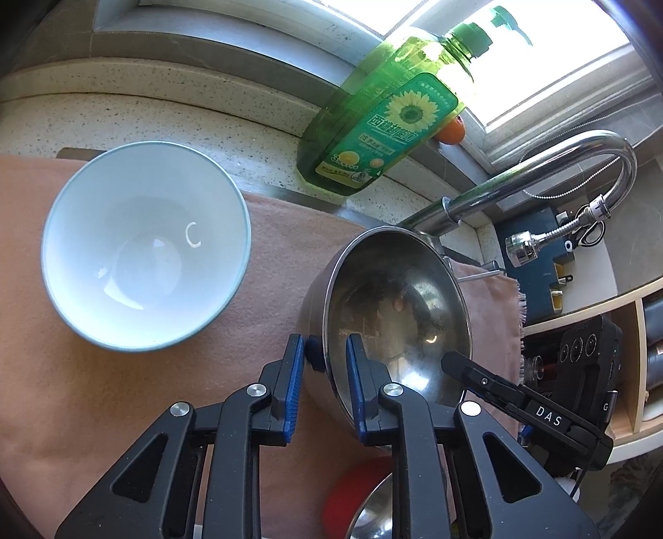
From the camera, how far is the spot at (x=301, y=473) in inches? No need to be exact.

The depth is 5 inches.

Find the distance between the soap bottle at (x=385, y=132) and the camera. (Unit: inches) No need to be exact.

Roughly 8 inches from the viewpoint.

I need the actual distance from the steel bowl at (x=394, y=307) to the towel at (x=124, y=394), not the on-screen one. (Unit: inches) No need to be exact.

Roughly 7 inches in a straight line.

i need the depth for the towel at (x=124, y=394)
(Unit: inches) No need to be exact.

The depth is 4 inches.

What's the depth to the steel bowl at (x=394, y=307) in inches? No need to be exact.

7 inches or so.

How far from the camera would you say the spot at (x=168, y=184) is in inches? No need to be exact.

I'd say 4 inches.

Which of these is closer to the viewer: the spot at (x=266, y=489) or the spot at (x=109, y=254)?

The closer one is the spot at (x=109, y=254).

